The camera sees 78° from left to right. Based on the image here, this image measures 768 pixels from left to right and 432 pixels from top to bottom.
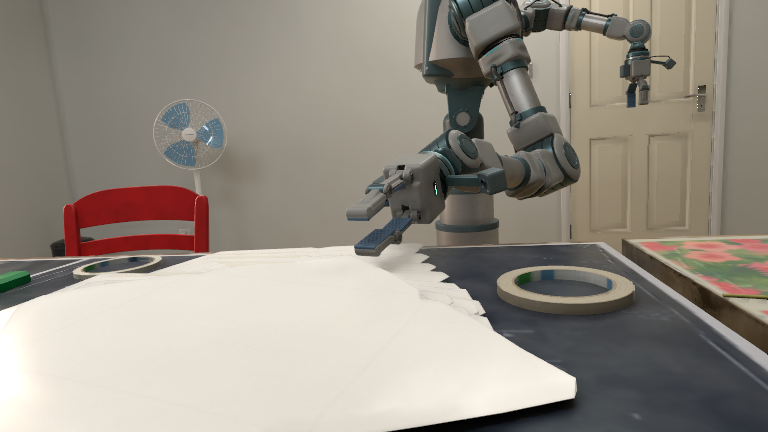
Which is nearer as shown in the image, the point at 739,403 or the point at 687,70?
the point at 739,403

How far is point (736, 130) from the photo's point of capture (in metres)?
2.713

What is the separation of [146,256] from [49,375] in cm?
38.0

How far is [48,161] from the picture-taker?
324.7 centimetres

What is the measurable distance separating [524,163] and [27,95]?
11.699ft

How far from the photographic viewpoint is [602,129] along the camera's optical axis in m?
2.824

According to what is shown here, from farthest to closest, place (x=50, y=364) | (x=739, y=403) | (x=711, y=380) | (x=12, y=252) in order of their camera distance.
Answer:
(x=12, y=252) > (x=50, y=364) > (x=711, y=380) > (x=739, y=403)

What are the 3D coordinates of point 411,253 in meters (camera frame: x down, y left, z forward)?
(0.044, -0.032, 0.553)

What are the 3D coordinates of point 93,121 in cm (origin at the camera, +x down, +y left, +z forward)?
(-66.6, 204.8, 332.5)

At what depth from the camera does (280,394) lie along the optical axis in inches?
8.76

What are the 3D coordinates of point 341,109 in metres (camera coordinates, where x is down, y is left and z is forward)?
(-0.687, 0.274, 3.043)

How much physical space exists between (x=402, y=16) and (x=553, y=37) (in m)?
0.911

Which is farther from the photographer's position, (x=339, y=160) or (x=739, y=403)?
(x=339, y=160)

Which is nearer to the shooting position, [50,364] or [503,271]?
[50,364]

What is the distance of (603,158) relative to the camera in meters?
2.852

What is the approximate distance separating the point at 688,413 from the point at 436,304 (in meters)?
0.156

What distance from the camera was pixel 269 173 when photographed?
3184 mm

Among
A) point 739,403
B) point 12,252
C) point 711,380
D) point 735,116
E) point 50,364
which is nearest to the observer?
point 739,403

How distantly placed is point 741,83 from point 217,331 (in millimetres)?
3295

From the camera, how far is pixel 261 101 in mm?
3116

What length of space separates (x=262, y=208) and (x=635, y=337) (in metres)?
3.102

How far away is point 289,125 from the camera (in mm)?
3112

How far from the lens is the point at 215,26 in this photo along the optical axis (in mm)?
3087
